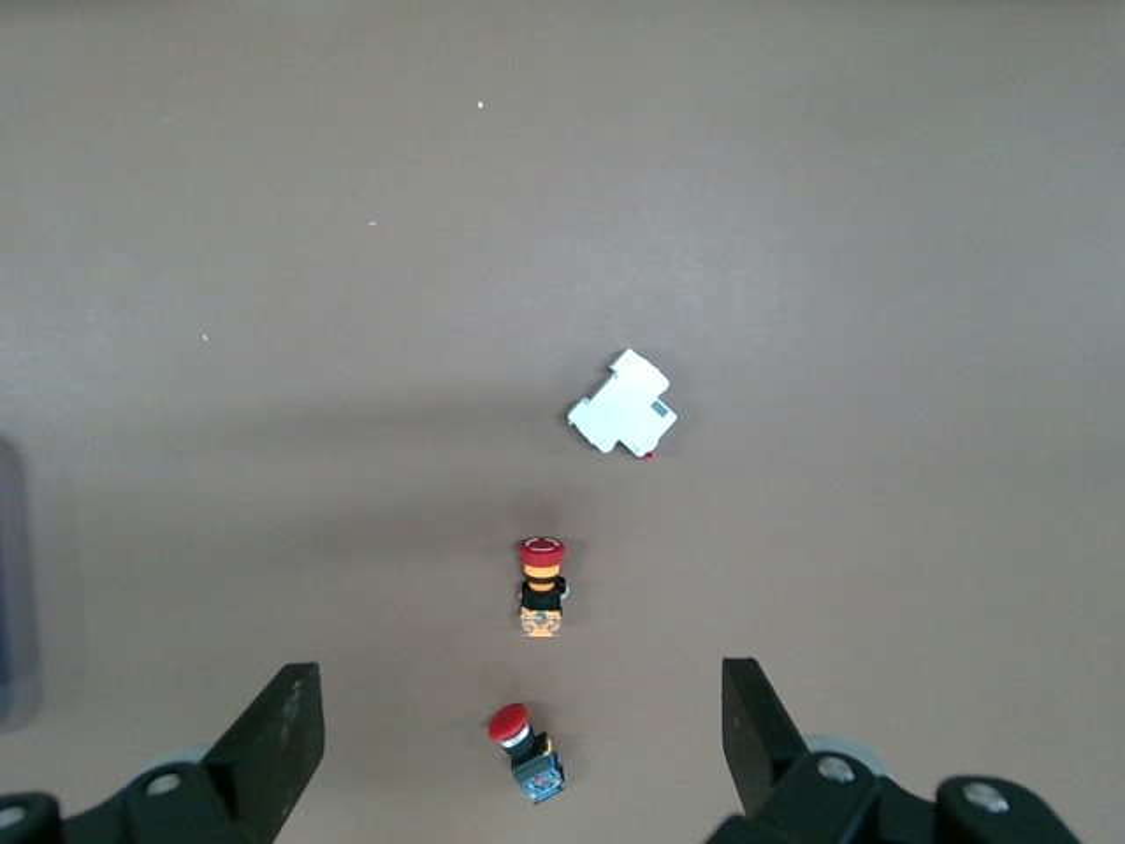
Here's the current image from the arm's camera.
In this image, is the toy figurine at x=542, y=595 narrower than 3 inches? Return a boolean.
true

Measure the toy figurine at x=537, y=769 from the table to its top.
As it sits, the toy figurine at x=537, y=769 is 1.2 inches tall.

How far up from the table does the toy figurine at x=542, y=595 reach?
The toy figurine at x=542, y=595 stands 1.1 inches high.

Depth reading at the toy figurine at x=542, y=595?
From the viewpoint of this photo, the toy figurine at x=542, y=595 is 22.0 inches away.

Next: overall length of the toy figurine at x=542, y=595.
A ruler laid along the toy figurine at x=542, y=595 would read about 3.3 inches.

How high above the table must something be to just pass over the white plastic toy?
Measured up from the table, the highest point of the white plastic toy is at 1.3 inches.

